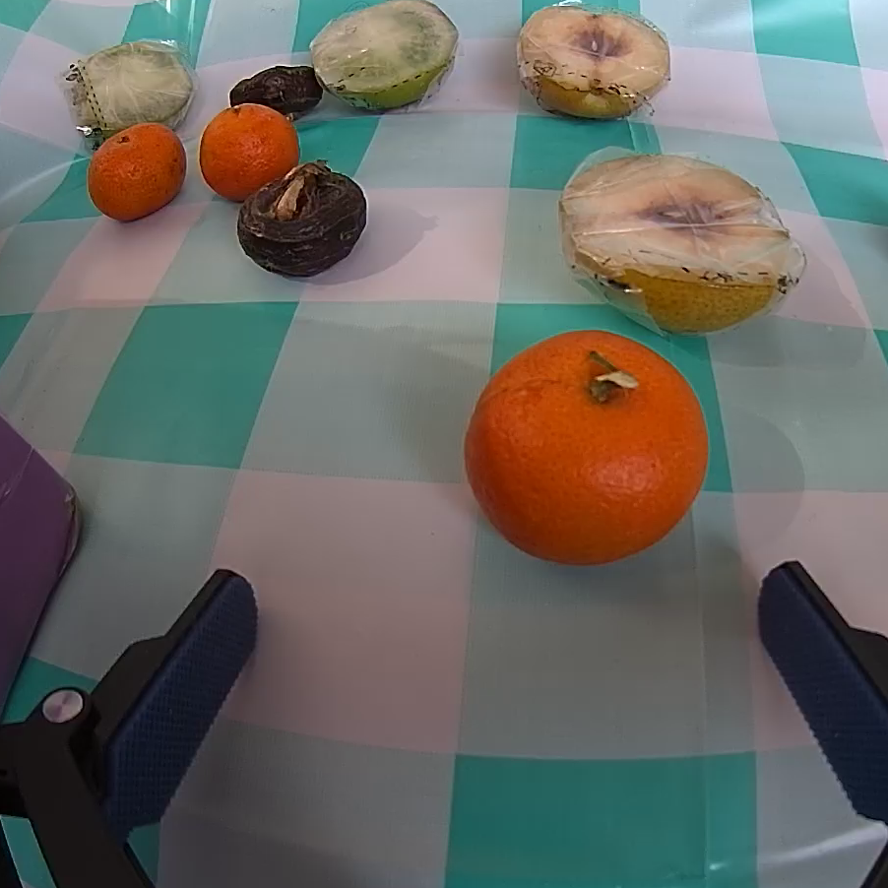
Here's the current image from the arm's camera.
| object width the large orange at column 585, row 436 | 1.7 in |
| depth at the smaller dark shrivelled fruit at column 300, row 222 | 6.3 in |
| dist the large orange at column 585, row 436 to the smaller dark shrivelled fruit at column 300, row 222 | 4.3 in |
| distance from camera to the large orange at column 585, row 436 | 3.8 in |
